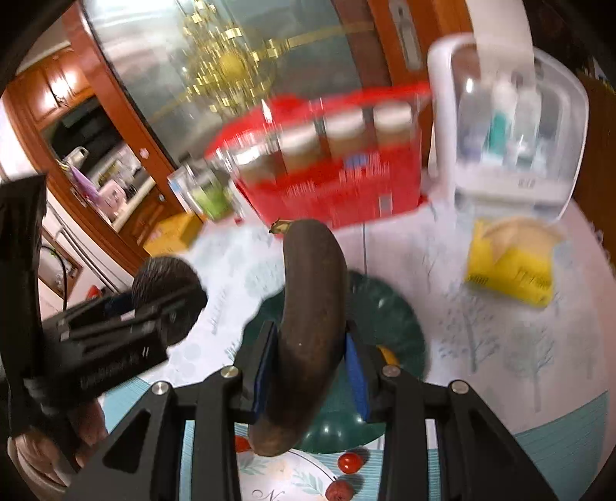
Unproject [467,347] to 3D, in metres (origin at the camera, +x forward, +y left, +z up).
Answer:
(0.226, -0.193, -0.101)

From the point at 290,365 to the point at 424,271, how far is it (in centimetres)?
27.5

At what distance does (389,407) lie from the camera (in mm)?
64

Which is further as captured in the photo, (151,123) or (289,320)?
(151,123)

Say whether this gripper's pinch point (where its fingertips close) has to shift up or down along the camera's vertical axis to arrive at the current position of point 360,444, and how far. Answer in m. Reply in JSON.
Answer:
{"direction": "down", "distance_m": 0.147}

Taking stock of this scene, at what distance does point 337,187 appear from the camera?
0.324 m

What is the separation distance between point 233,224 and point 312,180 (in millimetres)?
291

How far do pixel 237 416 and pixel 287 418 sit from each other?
0.130 ft

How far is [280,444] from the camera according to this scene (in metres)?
0.099

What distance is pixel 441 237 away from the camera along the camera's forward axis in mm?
330

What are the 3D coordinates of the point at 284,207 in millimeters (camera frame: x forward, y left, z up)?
(355, 38, 89)

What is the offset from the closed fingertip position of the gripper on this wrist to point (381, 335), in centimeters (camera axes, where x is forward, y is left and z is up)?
(14.0, -8.8, -5.0)

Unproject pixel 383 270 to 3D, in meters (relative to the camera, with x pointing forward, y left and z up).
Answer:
(0.334, -0.110, -0.009)

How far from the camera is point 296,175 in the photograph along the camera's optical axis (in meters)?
0.305

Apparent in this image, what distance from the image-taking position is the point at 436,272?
30.1 centimetres

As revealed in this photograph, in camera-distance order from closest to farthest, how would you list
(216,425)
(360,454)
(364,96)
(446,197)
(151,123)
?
1. (216,425)
2. (360,454)
3. (364,96)
4. (446,197)
5. (151,123)

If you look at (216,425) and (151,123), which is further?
(151,123)

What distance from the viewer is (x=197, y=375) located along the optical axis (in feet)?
1.061

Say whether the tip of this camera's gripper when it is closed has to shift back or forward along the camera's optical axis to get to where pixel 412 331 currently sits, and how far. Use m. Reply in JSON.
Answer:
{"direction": "forward", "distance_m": 0.117}

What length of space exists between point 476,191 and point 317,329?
0.313 metres

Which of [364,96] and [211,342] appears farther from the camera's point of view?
[211,342]

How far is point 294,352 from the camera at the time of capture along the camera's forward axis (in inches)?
3.95

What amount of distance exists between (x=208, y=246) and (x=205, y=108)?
0.339 metres

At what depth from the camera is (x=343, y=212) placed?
37.1 centimetres

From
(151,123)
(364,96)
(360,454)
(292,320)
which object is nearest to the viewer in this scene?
(292,320)

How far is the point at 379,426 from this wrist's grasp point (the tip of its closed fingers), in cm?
16.5

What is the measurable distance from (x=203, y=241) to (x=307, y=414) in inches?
21.03
